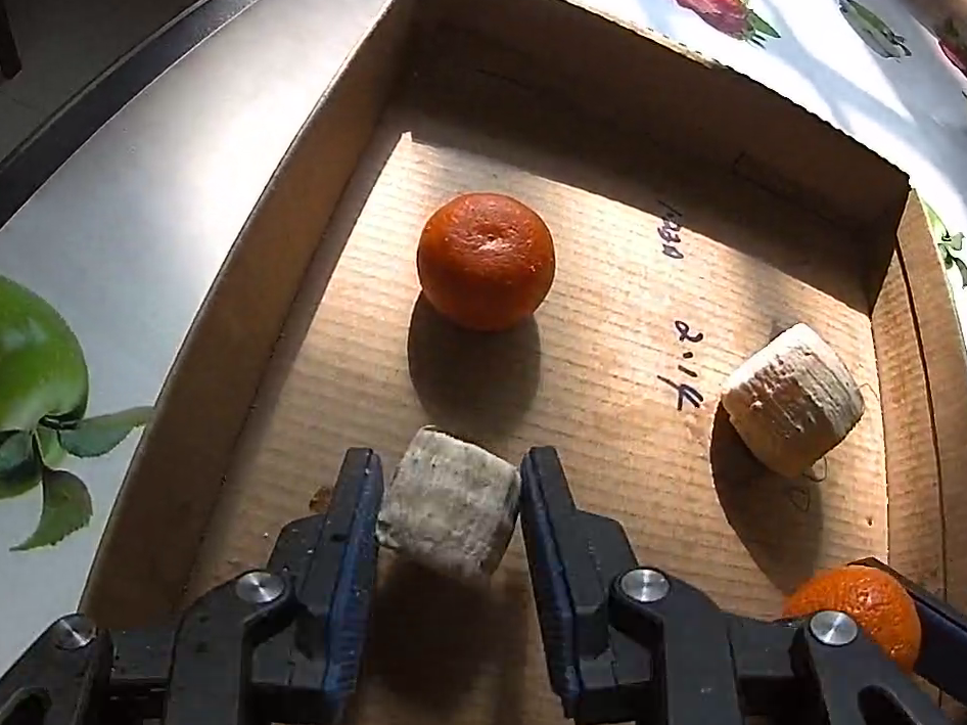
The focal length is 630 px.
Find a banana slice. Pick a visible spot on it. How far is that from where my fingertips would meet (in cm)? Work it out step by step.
Where the fingertips would meet: pixel (451, 465), depth ≈ 13.1 cm
Banana slice: pixel (452, 496), depth ≈ 11.1 cm
Forward = object depth - fingertip depth = 11.1 - 13.1 = -2.0 cm
Right of the fingertips ≈ 0.0 cm
Down from the fingertips ≈ 0.1 cm
Total distance = sqrt(forward^2 + right^2 + down^2) = sqrt((-2.0)^2 + 0.0^2 + 0.1^2) = 2.0 cm
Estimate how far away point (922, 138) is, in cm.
29.6
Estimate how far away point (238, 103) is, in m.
0.162
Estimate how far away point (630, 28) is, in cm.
18.5
